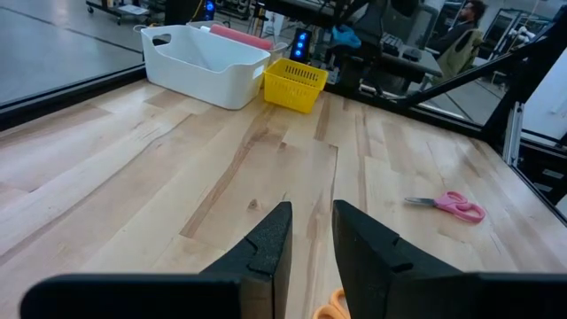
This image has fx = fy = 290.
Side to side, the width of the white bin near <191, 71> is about 20.2 centimetres.
